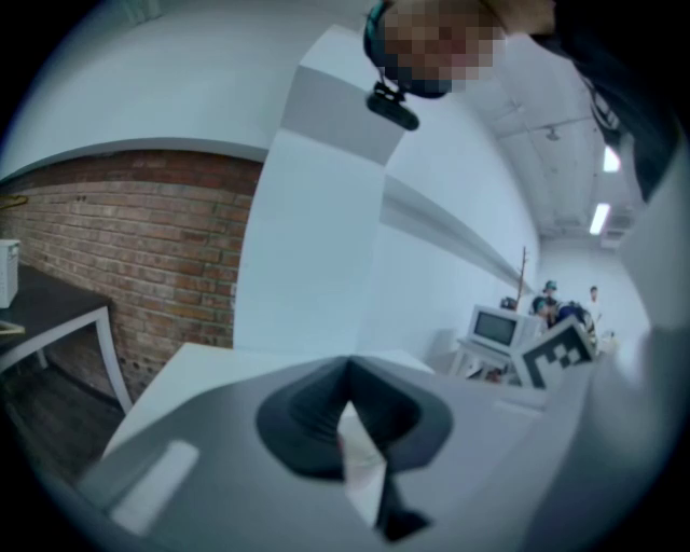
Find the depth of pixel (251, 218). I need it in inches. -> about 15.7 inches
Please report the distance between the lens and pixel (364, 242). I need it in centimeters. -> about 52.9 centimeters
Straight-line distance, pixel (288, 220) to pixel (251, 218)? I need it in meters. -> about 0.103 meters
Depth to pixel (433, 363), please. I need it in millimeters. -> about 1092 millimeters
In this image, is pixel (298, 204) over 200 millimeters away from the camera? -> yep
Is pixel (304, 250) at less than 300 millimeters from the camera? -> nope
